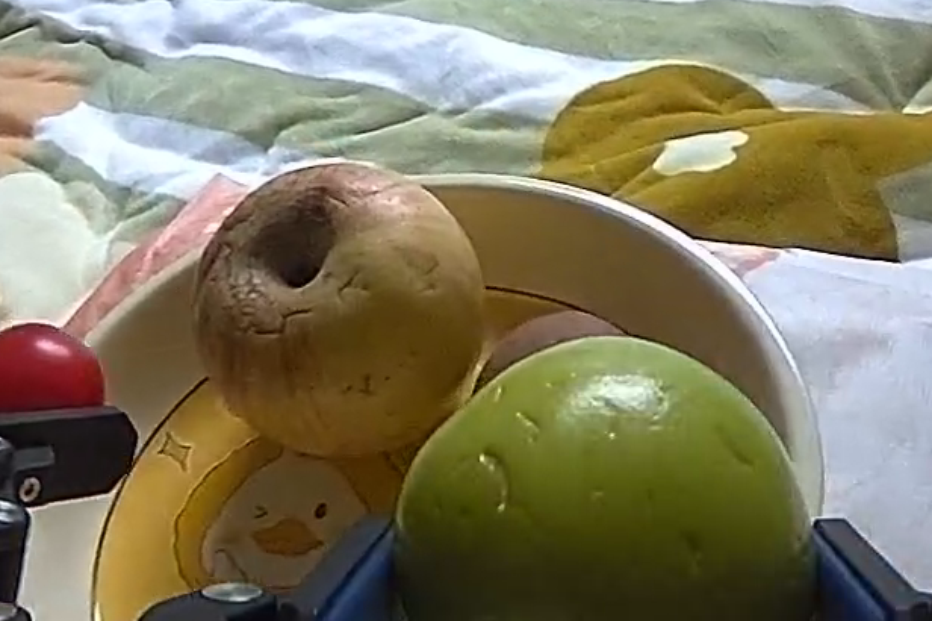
**The wrinkled tan apple at column 341, row 329 width (millimeters)?**
~69 mm

**How far does the wrinkled tan apple at column 341, row 329 lie from the point of view of this shot (millimeters)?**
~246 mm

**Which is more close to camera, the green apple at column 601, row 533 or the small red tomato at column 21, row 370?**
the green apple

